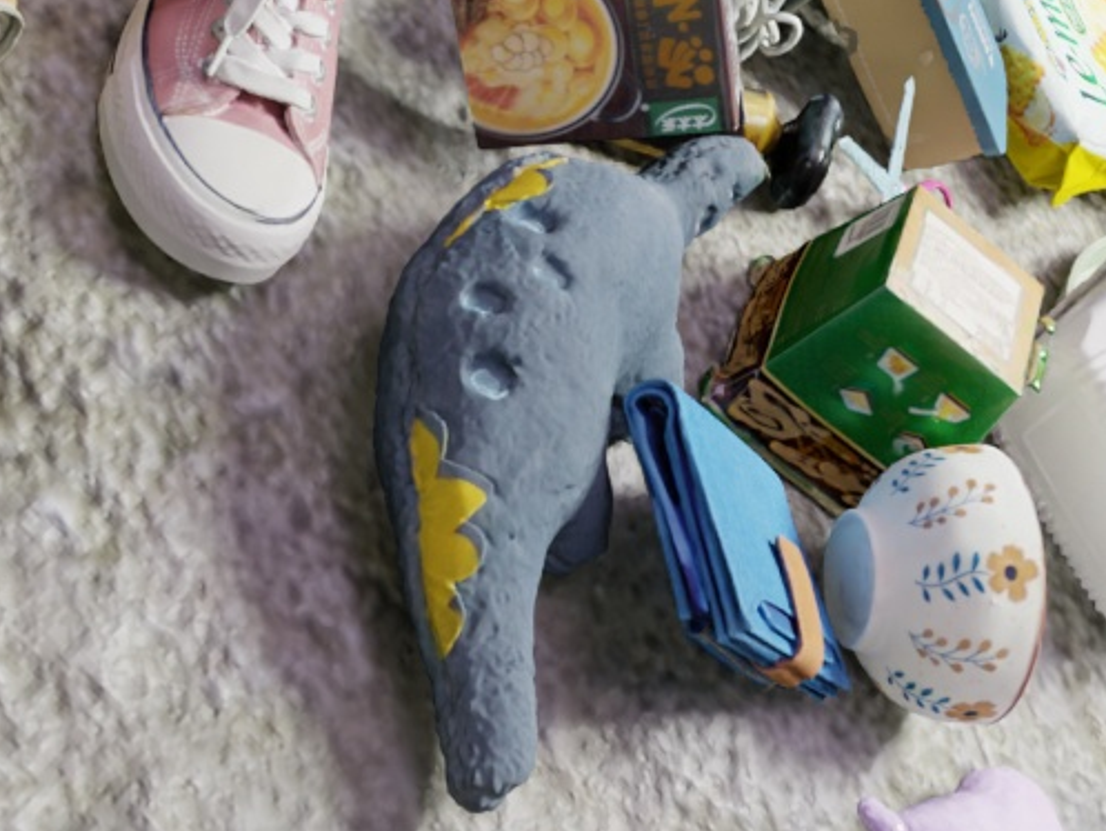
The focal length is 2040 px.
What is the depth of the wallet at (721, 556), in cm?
78.5
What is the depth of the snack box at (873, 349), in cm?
91.3
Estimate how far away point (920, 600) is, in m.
0.802
